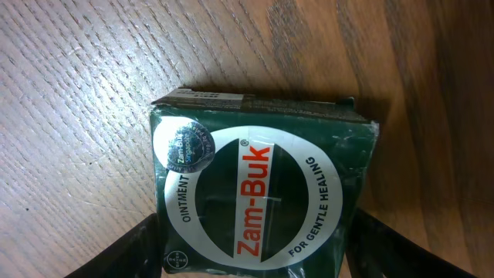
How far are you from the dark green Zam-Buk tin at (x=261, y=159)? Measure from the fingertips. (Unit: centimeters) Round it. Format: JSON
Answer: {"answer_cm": 4}
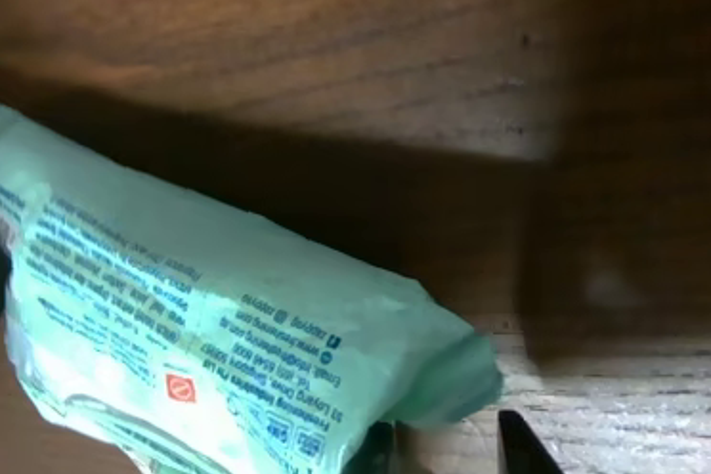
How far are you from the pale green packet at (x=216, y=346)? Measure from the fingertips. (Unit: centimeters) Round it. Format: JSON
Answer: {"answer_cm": 4}
